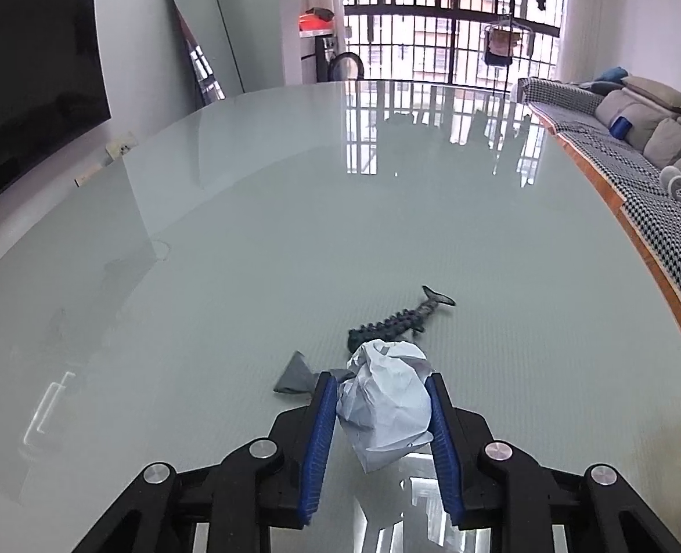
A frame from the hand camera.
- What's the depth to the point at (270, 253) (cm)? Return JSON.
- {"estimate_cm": 30.1}
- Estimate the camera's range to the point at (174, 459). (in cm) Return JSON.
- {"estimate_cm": 16.4}
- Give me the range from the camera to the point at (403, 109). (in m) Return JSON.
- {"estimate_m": 0.655}
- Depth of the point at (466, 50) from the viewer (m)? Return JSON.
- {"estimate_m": 2.917}
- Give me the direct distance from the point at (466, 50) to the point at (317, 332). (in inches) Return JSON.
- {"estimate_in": 148.5}
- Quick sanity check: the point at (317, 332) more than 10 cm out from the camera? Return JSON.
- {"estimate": true}
